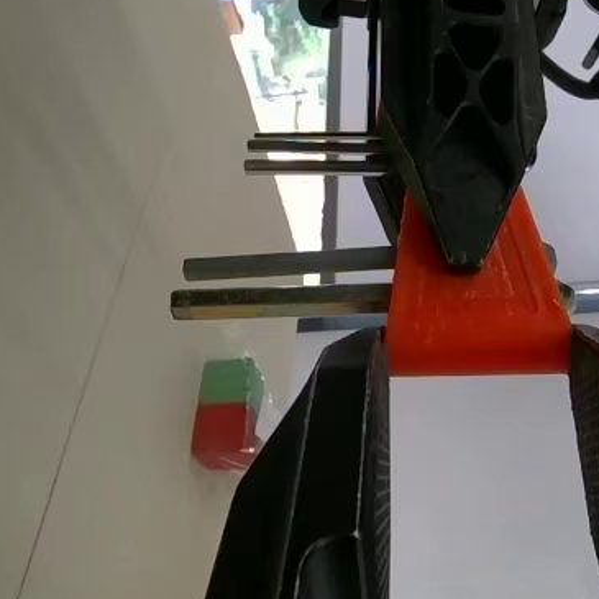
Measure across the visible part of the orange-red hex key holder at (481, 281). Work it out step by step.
True span ≈ 2.6 cm
Endpoints: (392, 283), (556, 281)
Apparent span = √((556 − 392)² + (283 − 281)²) = 164 px
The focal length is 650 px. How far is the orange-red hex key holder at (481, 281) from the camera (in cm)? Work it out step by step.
Depth = focal length × true span ÷ apparent span = 650 × 2.6 ÷ 164 = 10.3 cm
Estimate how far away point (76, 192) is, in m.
0.362
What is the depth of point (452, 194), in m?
0.103
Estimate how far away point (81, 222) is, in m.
0.362
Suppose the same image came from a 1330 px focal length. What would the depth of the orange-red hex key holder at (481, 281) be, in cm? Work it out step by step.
Depth = focal length × true span ÷ apparent span = 1330 × 2.6 ÷ 164 = 21.1 cm
